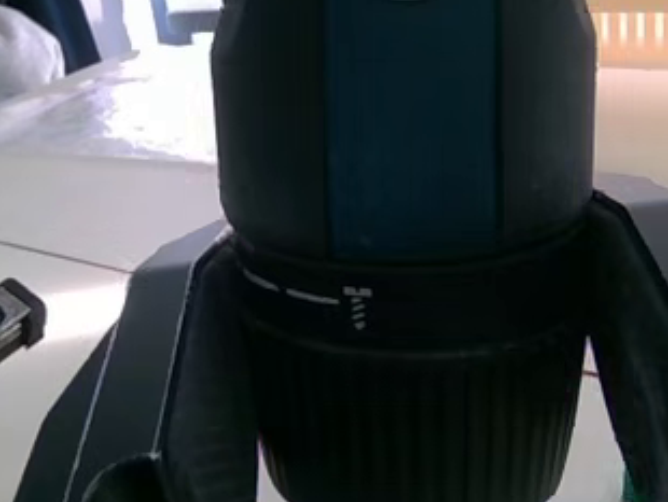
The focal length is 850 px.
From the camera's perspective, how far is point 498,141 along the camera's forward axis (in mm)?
73

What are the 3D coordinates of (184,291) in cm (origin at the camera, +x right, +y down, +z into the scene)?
(-1.4, 0.4, 7.8)

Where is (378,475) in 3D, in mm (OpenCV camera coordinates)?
(4, 22, 87)

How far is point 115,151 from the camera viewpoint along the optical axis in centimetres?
56.7

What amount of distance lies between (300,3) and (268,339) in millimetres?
33

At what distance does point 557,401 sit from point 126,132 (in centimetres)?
55.4

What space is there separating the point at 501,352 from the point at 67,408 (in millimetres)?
38

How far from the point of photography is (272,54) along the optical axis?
0.072 metres

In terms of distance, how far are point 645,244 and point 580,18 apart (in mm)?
20

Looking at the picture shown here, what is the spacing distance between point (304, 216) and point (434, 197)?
12 mm

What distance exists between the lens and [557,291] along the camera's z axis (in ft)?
0.266

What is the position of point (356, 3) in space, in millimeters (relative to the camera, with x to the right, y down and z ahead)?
(2, -20, 69)

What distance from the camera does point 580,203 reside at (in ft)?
0.266

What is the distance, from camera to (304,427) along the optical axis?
87 millimetres

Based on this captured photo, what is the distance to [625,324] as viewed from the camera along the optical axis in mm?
77

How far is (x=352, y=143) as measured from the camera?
73 millimetres

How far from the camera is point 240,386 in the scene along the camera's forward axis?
3.39 inches

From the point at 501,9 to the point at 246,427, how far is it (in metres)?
0.047
